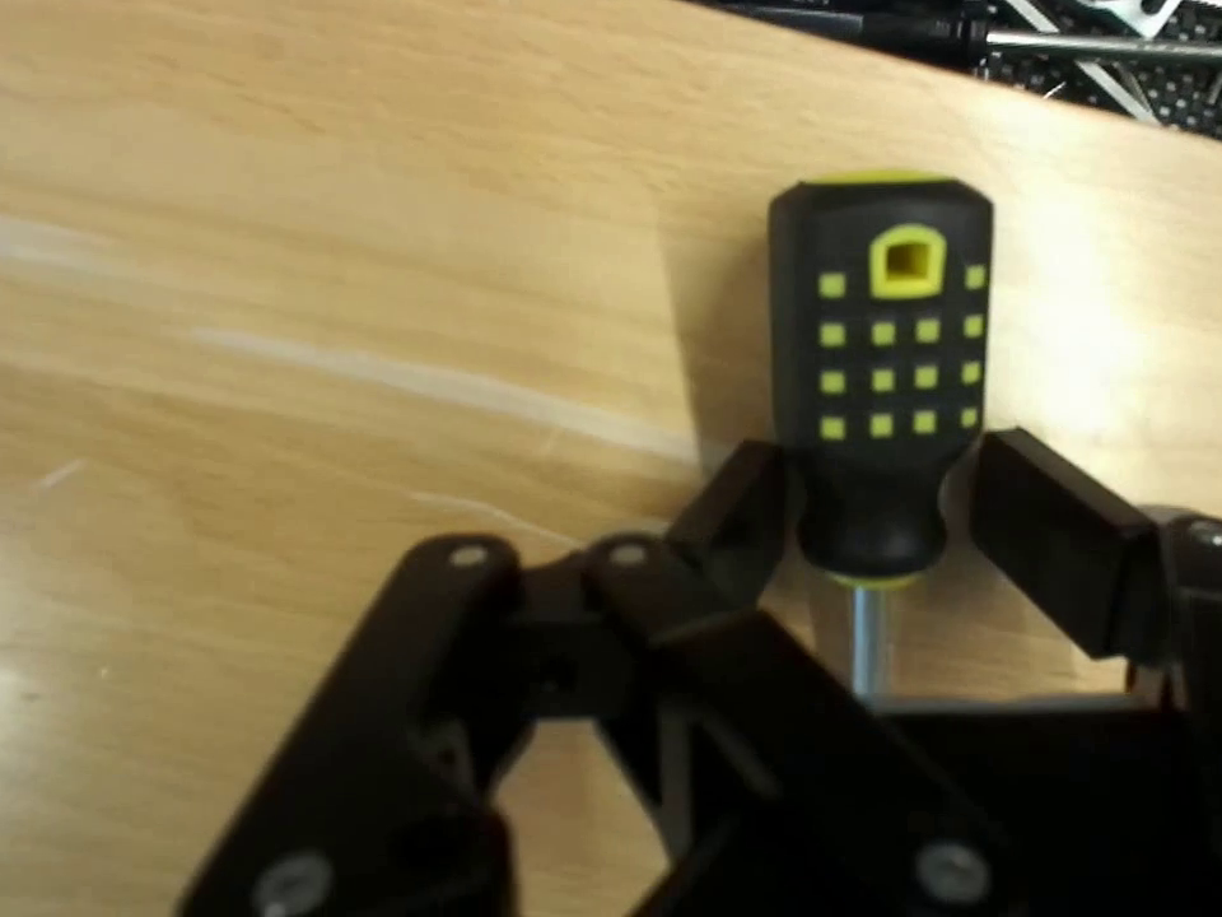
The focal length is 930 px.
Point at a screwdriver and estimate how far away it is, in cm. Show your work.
Position in the image: (881, 233)
Endpoints: (778, 434), (978, 434)
Span in pixels = 978 - 778 = 200 px
Actual span ≈ 3.2 cm
Distance = focal length · actual span / span in pixels = 930 · 3.2 / 200 = 14.9 cm
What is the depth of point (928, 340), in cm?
14.4
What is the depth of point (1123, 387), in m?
0.173
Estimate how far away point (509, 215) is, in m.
0.164
